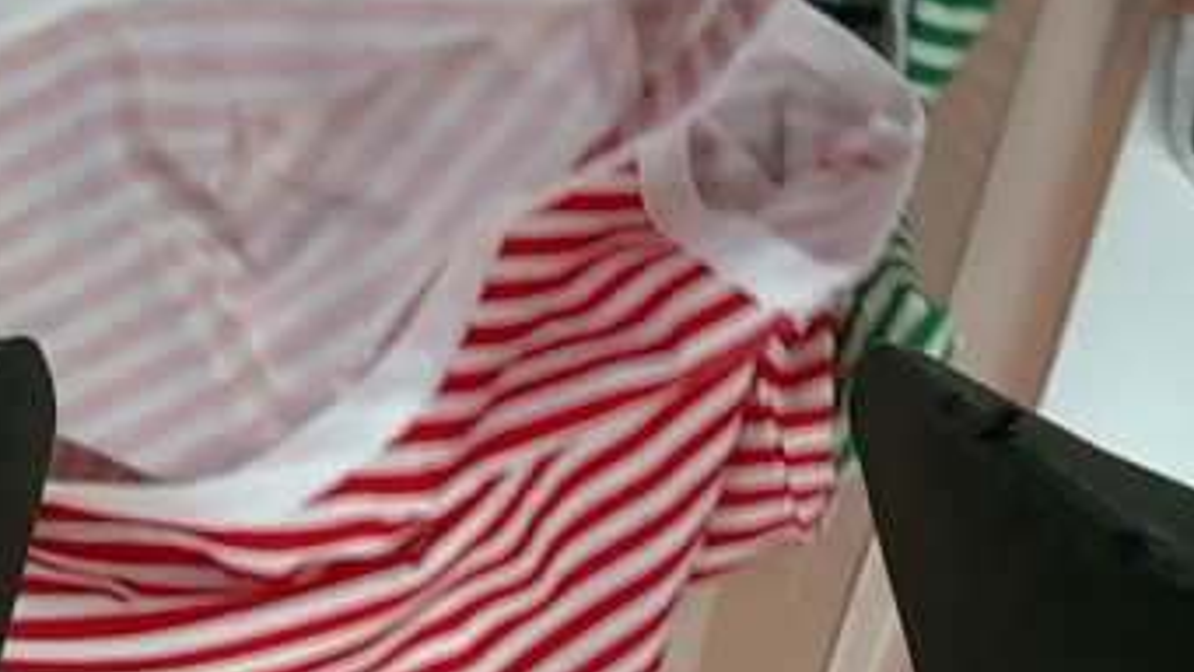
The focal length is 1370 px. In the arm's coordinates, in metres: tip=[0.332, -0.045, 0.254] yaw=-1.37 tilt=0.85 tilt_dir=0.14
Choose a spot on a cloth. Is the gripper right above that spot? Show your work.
Cloth: at (355, 75)
Where the gripper would land: (428, 287)
Offset right in the picture ≈ -0.015 m
Offset up in the picture ≈ 0.039 m
Picture right, in the arm's axes = (cos(yaw), sin(yaw)) = (cos(-1.37), sin(-1.37)) = (0.199, -0.980)
Picture up, in the arm's axes = (-sin(yaw), cos(yaw)) = (0.980, 0.199)
Move = offset right × picture right + offset up × picture up = -0.015 × (0.199, -0.980) + 0.039 × (0.980, 0.199) = (0.035, 0.022) m
Target = tip + move = (0.332, -0.045) + (0.035, 0.022) = (0.367, -0.023) m
Length of the move = √(0.035² + 0.022²) = 0.041 m
Lined up (within 0.02 m)? 0.041 ≥ 0.02, so no
